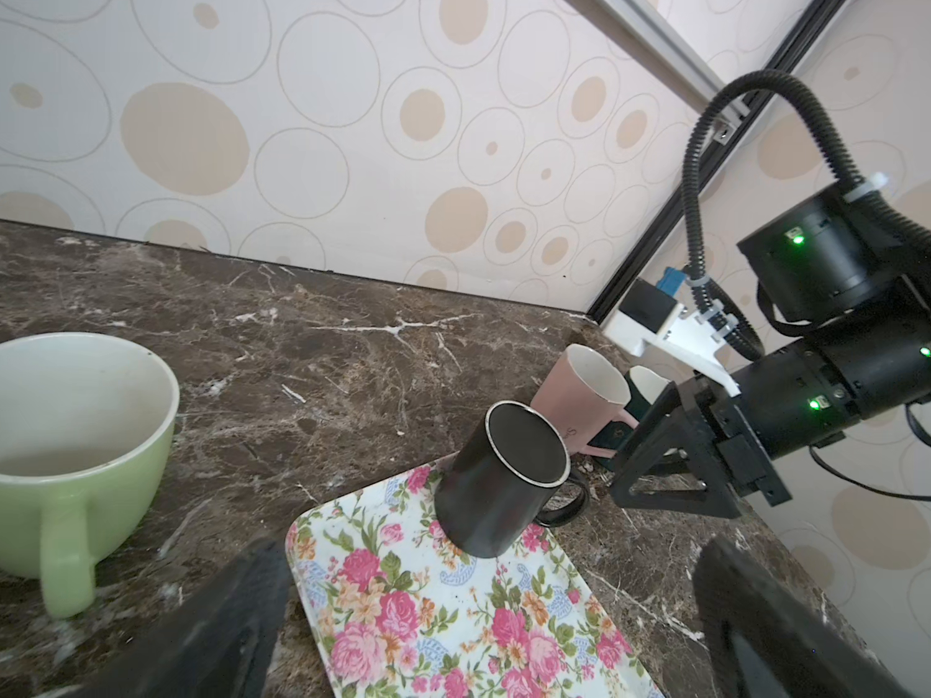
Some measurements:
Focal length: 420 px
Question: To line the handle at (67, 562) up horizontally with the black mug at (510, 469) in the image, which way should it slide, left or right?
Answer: right

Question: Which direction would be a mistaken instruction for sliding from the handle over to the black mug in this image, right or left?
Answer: left

